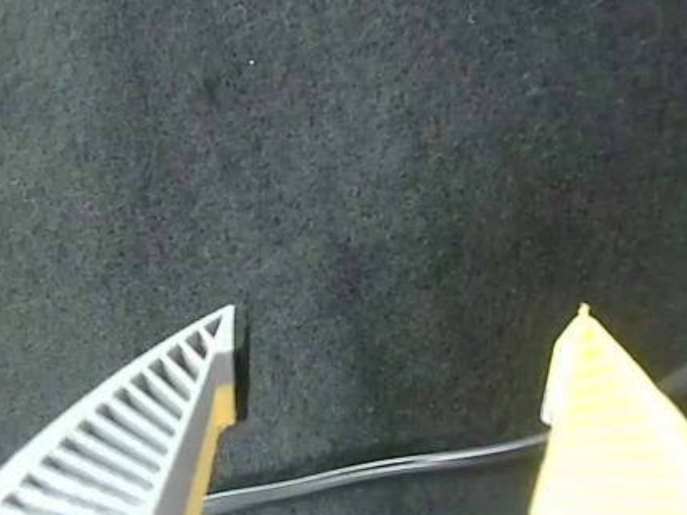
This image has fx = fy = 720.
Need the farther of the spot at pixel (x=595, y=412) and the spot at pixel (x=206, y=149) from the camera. The spot at pixel (x=206, y=149).
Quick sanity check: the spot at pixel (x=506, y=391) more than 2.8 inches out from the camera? Yep.
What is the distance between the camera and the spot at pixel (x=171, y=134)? 6.0 inches.
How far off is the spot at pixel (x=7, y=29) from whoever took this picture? 6.3 inches.
